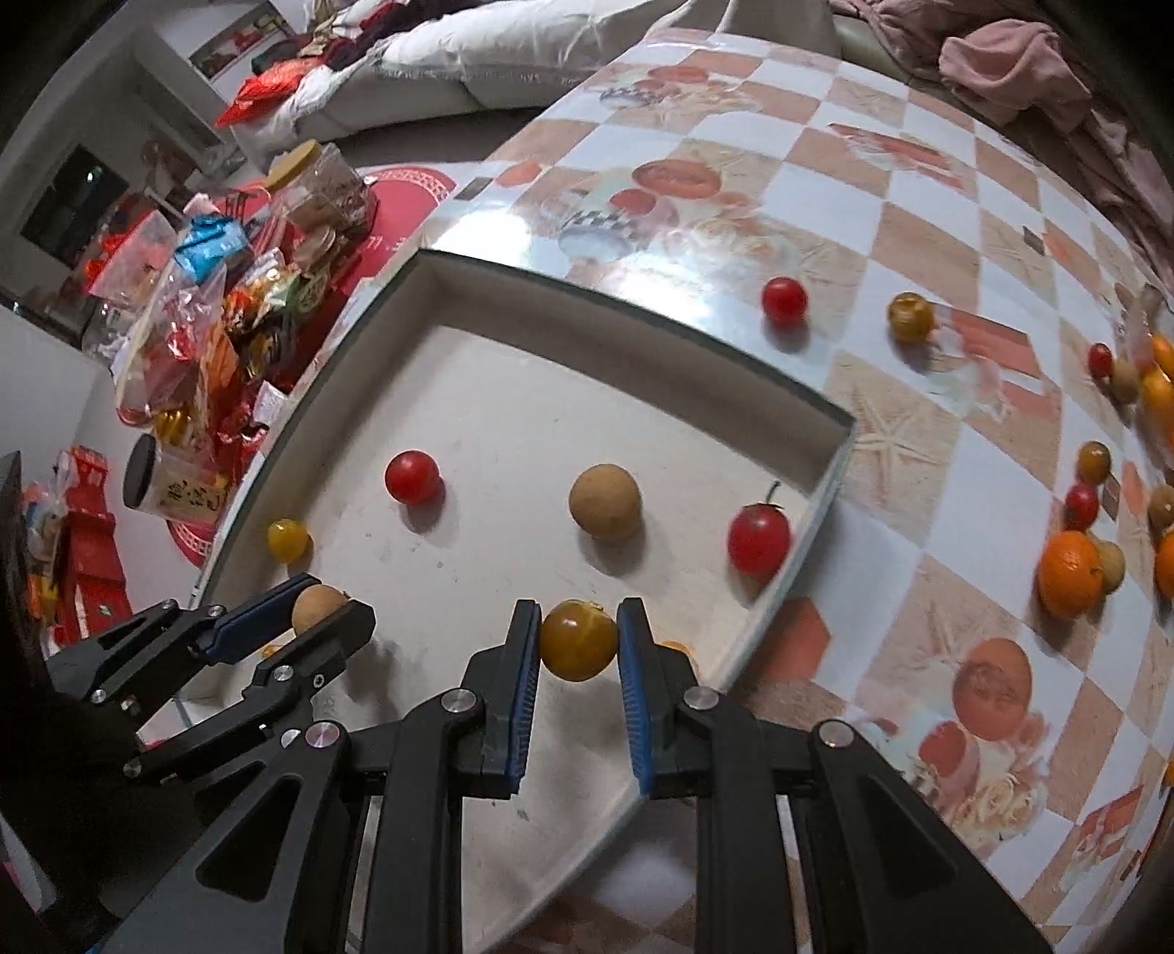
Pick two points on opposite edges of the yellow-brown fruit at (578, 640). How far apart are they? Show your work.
Real span: about 2.2 cm
Opposite edges: (578, 599), (578, 682)
Apparent span = 682 - 599 = 83 px
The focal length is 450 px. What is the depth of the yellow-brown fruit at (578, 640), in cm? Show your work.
Distance = focal length * real span / apparent span = 450 * 2.2 / 83 = 11.9 cm
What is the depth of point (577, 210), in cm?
21.5
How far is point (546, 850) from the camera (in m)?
0.14
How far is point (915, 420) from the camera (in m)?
0.15
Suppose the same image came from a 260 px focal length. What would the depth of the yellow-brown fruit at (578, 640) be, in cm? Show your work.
Distance = focal length * real span / apparent span = 260 * 2.2 / 83 = 6.9 cm
